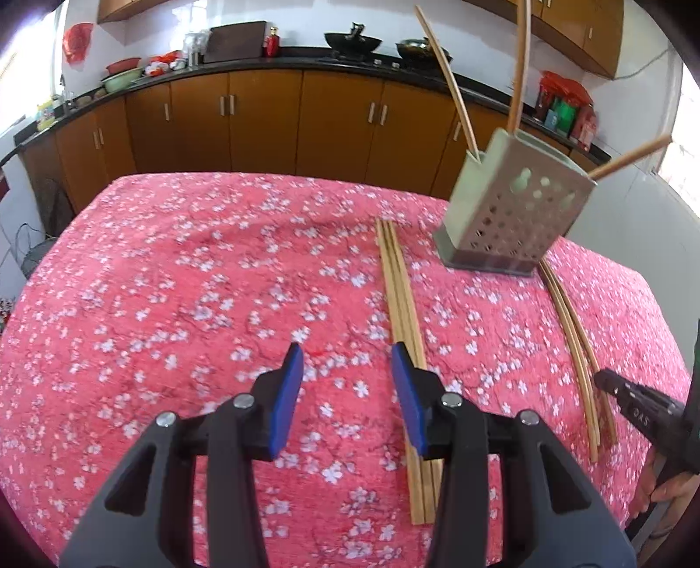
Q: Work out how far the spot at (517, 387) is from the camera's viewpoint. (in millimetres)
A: 171
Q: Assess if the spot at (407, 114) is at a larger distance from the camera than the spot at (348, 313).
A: Yes
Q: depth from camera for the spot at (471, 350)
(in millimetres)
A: 189
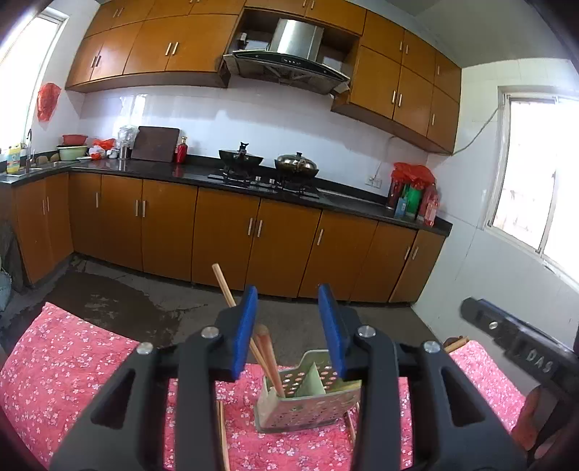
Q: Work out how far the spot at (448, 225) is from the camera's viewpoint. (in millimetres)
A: 1545
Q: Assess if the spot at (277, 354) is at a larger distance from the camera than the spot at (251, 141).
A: No
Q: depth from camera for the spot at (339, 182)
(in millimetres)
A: 1869
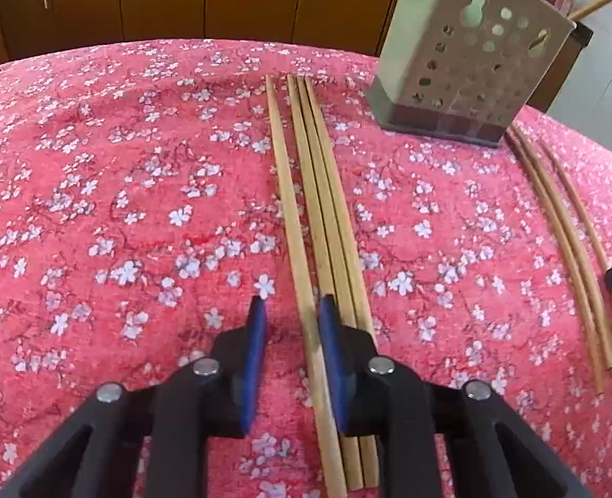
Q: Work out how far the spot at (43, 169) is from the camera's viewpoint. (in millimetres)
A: 147
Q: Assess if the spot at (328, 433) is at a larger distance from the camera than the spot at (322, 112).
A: No
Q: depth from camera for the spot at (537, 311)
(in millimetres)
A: 157
